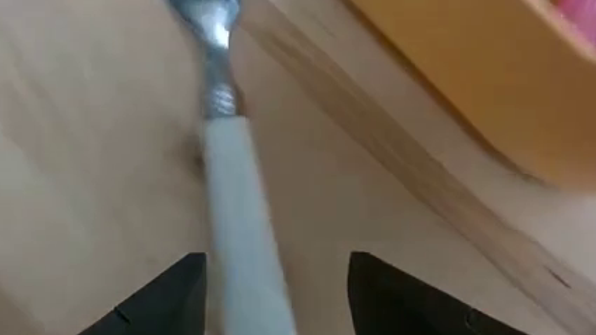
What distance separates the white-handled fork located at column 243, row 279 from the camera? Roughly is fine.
11 cm.
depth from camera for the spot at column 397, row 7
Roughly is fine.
11 cm.
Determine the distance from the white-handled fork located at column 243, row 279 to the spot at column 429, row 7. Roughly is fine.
7 cm.
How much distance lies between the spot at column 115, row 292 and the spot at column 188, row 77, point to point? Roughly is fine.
6 cm.
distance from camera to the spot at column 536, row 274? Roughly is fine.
13 cm.
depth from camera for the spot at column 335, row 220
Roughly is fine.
13 cm.
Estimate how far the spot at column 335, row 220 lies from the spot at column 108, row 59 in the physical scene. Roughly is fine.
8 cm.
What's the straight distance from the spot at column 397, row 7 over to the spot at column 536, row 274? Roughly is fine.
8 cm.
